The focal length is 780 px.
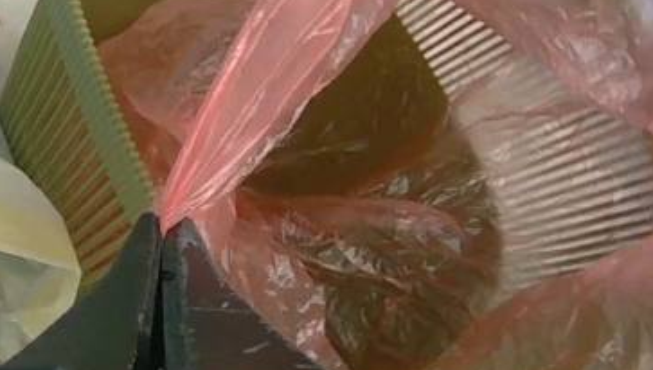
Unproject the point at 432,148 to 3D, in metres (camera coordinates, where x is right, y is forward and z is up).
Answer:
(0.050, 0.400, 0.019)

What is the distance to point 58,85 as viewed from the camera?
0.246 m

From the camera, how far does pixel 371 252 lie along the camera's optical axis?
0.366 m

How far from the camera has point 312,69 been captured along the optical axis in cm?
16.0

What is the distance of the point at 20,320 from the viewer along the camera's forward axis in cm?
27.8

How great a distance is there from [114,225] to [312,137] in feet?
0.534

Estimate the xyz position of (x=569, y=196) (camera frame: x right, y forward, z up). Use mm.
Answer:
(103, 367, -4)

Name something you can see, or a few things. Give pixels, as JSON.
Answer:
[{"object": "red film", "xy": [504, 9]}]

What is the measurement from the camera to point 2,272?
26.7 cm

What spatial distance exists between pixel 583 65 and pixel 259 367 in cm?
27.7

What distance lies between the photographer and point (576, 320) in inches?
13.00

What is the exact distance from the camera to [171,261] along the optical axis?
11.7 centimetres

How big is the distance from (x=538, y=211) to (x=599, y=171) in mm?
31

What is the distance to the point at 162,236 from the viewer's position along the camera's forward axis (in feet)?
0.429

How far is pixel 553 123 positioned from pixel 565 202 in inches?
1.38
